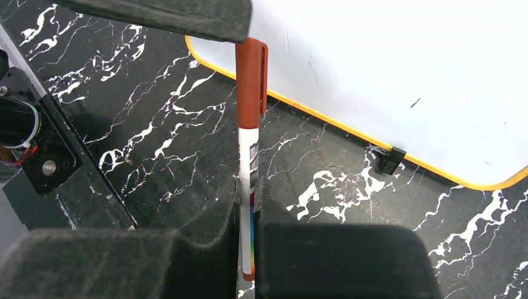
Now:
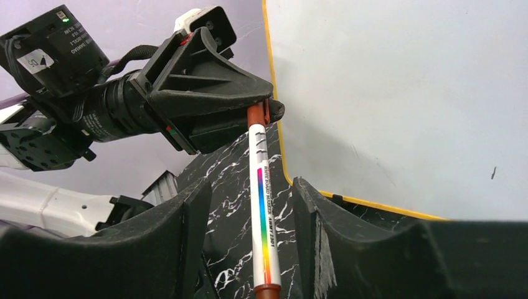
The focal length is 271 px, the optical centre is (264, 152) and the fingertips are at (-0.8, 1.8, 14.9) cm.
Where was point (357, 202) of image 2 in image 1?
[275, 96]
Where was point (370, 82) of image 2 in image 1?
out of view
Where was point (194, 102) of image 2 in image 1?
out of view
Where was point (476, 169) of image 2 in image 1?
[399, 95]
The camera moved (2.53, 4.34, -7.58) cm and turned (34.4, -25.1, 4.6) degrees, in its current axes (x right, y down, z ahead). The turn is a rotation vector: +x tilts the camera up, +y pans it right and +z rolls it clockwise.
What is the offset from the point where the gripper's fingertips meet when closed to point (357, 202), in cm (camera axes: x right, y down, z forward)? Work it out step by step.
Same point in image 1: (275, 96)
Lens distortion: small
Corrected for the turn = (275, 96) rotated by (-34.4, 25.1, -4.6) degrees = (416, 265)
Disparity in y = 265 - 202 = 63 px
Pixels from centre = 265 - 152 = 113 px
Depth = (focal length · move down - pixels from centre · move ahead) / disparity = (271 · 4.34 - 113 · (-7.58)) / 63 = (1176.14 - (-856.54)) / 63 = 2032.68 / 63 = 32.3 cm
Right of the camera = (x - centre x) · depth / focal length = (357 - 264) · 32.3 / 271 = 11.1 cm
Down from the camera = (y - centre y) · depth / focal length = (202 - 152) · 32.3 / 271 = 6.0 cm
From the fingertips = (right, down, depth) - fingertips = (11.1, 6.0, 32.3) - (-0.8, 1.8, 14.9) = (11.9, 4.2, 17.4) cm
Is that point where the fingertips would close? no
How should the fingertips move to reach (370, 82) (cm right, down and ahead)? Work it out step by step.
Same point in image 1: out of view, so can't triangulate
Depth ≈ 27.5 cm
Right of the camera = (x - centre x) · depth / focal length = (370 - 264) · 27.5 / 271 = 10.8 cm
Down from the camera = (y - centre y) · depth / focal length = (82 - 152) · 27.5 / 271 = -7.1 cm
From the fingertips = (right, down, depth) - fingertips = (10.8, -7.1, 27.5) - (-0.8, 1.8, 14.9) = (11.6, -8.9, 12.6) cm
Is that point where the fingertips would close? no
